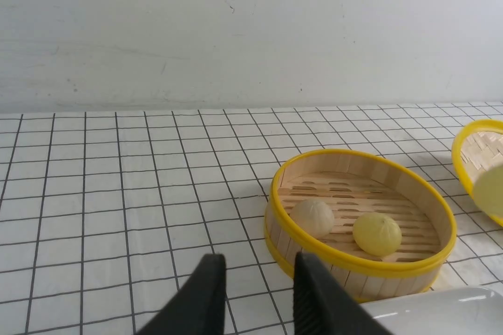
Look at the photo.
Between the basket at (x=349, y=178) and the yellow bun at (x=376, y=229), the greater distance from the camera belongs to the basket.
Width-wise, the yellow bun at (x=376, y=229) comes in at 5 centimetres.
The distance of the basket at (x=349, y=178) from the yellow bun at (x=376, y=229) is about 14 centimetres.
